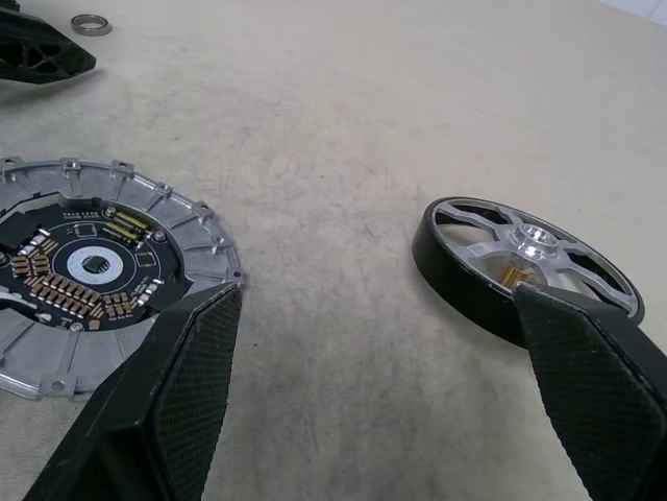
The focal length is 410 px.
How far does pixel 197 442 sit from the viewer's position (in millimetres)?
71

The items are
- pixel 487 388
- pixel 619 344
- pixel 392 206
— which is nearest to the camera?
pixel 619 344

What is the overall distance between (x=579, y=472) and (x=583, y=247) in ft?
0.364

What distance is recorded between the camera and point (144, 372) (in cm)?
6.3

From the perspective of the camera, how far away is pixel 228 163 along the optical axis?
0.183 m

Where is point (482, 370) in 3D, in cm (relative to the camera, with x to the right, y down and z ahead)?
(5.3, 4.1, 14.2)

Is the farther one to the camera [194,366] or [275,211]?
[275,211]

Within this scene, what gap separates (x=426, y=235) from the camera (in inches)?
5.93

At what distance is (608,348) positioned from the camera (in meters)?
0.067

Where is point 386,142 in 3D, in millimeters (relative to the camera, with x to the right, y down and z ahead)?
(31, -58, 222)

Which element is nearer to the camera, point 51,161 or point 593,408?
point 593,408

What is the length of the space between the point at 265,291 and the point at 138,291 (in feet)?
0.133

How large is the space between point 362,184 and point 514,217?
68 mm

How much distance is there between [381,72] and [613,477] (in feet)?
0.858

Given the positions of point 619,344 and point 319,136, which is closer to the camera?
point 619,344

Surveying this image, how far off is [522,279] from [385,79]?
0.176m

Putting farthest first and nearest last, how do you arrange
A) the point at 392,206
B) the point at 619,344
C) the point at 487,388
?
the point at 392,206
the point at 487,388
the point at 619,344

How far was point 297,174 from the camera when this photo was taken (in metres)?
0.188

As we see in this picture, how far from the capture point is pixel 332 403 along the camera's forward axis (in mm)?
122

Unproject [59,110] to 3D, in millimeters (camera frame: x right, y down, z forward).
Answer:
(-119, -62, 180)

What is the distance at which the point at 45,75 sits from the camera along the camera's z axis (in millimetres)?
181

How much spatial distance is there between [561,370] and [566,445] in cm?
1.4

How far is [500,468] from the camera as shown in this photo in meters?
0.120
